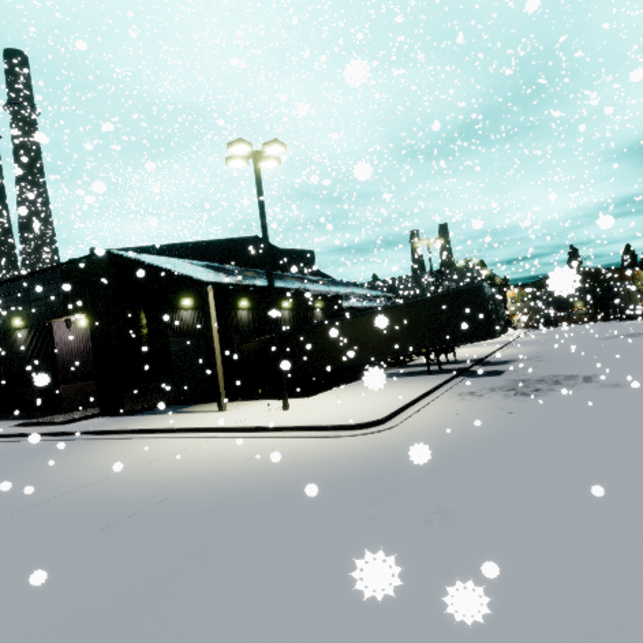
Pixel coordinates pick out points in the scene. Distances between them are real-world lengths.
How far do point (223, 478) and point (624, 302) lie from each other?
69993 millimetres

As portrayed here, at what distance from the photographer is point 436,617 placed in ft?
13.1

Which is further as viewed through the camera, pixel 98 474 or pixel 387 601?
pixel 98 474

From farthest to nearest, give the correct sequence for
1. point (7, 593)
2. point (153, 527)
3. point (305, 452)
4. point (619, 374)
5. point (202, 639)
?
1. point (619, 374)
2. point (305, 452)
3. point (153, 527)
4. point (7, 593)
5. point (202, 639)

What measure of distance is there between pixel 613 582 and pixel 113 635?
5.08 meters

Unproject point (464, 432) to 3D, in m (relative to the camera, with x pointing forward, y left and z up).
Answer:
(10.81, -3.65, -2.84)

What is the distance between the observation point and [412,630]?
12.7ft

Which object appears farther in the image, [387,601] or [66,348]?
[66,348]

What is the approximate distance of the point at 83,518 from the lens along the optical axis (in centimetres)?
817

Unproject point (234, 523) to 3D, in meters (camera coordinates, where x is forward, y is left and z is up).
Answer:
(6.94, 1.39, -3.26)

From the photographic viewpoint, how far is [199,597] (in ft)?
16.2

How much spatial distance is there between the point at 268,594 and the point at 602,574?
11.7 ft

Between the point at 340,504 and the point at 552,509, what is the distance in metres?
3.20

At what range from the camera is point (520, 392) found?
1538cm

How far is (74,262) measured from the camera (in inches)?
886

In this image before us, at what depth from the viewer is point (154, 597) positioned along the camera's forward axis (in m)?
5.07

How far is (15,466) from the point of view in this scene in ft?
45.2

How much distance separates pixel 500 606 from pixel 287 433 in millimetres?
9512

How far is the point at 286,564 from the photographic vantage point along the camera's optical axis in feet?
17.8

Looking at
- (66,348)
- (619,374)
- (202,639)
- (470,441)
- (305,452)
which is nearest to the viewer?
(202,639)

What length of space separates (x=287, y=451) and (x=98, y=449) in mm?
7443

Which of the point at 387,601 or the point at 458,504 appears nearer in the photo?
the point at 387,601

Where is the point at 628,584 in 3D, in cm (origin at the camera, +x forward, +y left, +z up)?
(406, -302, -260)
